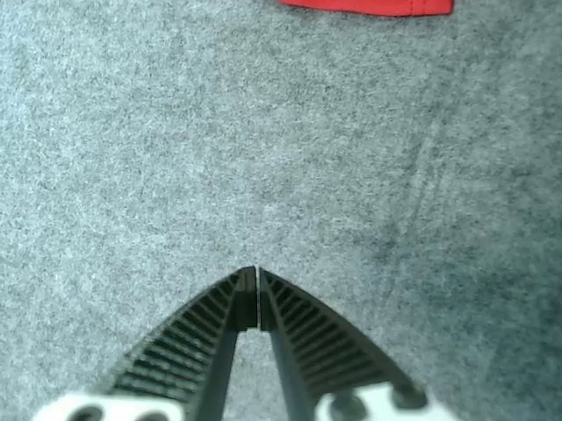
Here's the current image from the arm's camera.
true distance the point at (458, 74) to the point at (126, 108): 18.3 cm.
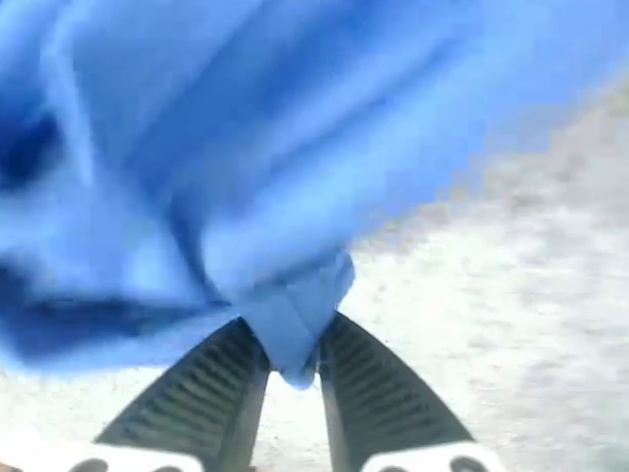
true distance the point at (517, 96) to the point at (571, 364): 12.1 cm.
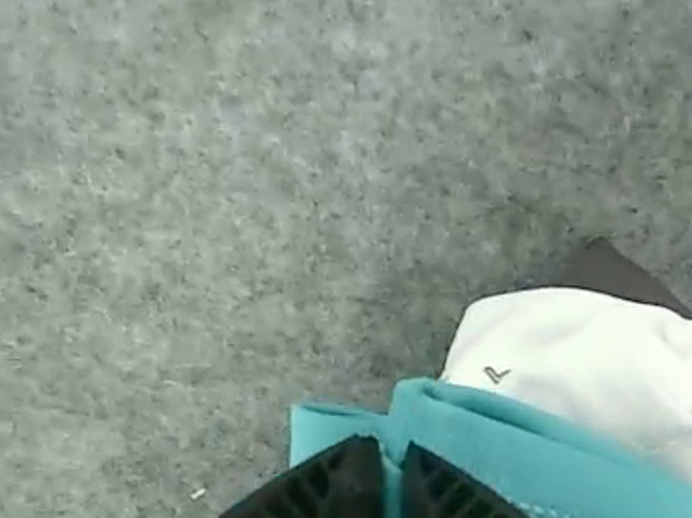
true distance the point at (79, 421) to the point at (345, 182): 7.6 cm.
